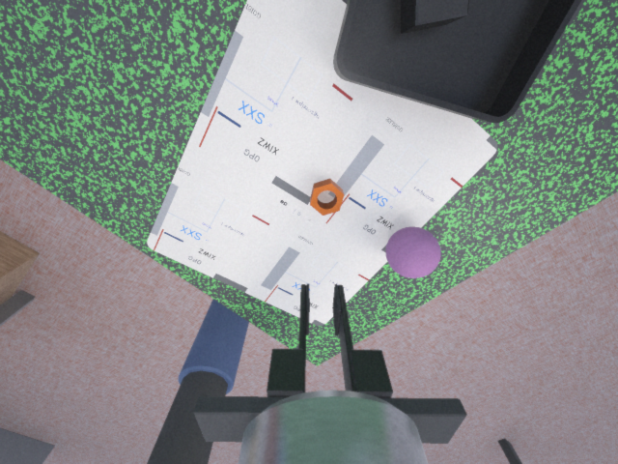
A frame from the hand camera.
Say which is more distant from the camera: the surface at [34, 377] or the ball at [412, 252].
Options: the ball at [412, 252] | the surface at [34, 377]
the surface at [34, 377]
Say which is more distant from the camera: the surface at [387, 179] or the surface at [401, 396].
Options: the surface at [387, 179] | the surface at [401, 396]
the surface at [401, 396]
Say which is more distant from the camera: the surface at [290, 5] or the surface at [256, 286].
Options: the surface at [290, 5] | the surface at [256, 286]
the surface at [256, 286]
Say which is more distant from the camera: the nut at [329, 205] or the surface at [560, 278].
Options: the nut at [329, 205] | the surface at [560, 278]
the surface at [560, 278]
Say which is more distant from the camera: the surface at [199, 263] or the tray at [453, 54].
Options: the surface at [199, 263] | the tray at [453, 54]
the surface at [199, 263]
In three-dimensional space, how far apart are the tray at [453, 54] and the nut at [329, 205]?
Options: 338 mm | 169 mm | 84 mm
169 mm
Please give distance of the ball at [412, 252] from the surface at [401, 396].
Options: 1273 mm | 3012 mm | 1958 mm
1958 mm
